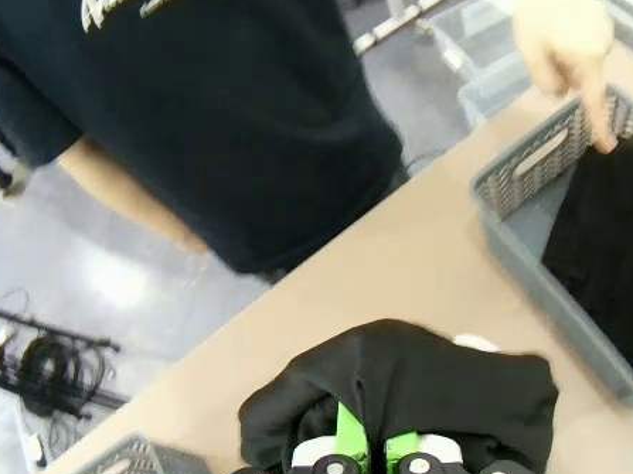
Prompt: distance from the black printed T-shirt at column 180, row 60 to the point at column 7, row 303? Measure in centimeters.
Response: 231.1 cm

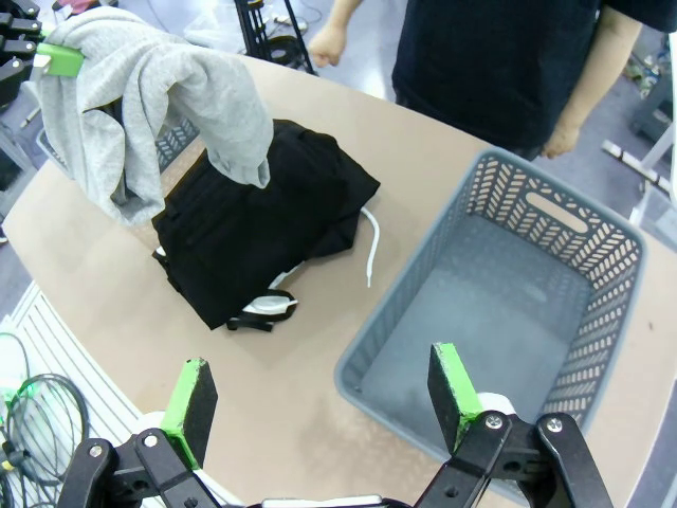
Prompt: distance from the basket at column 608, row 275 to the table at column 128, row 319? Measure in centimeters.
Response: 63.7 cm

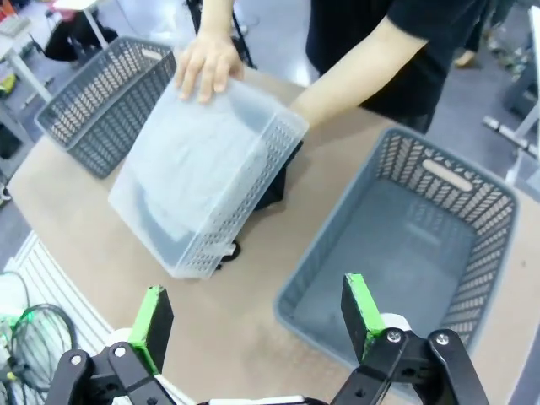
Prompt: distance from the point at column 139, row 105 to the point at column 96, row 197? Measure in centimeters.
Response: 20.4 cm

